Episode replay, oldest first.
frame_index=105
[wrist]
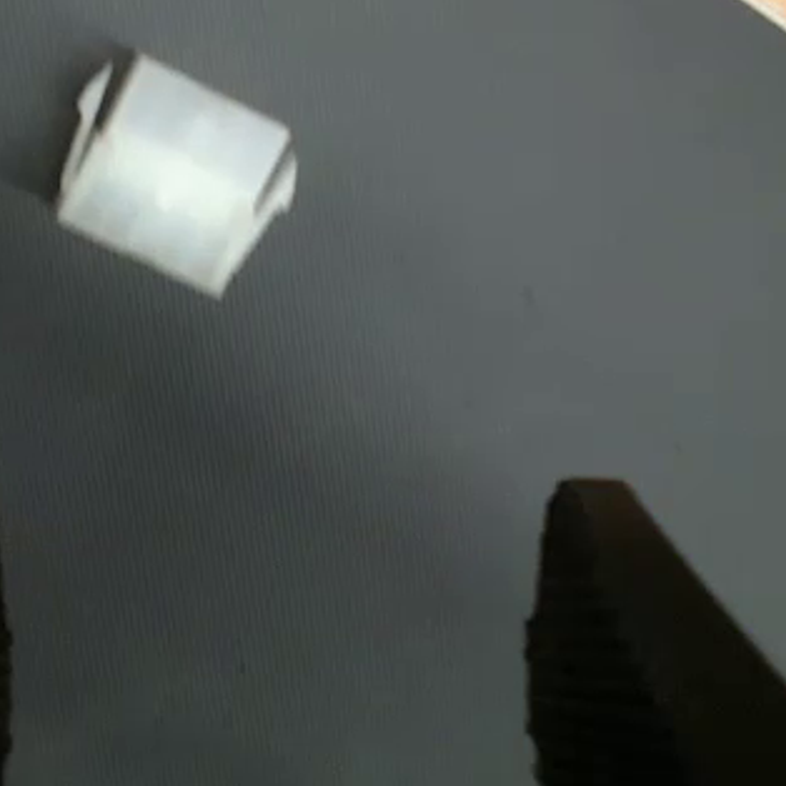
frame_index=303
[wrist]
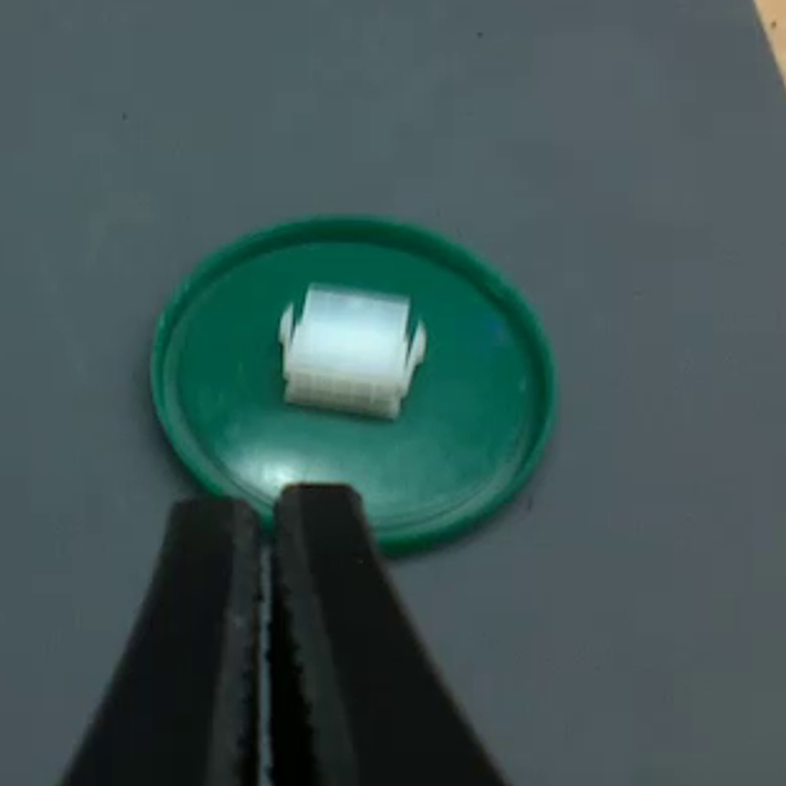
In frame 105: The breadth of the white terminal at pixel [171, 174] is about 3 centimeters.
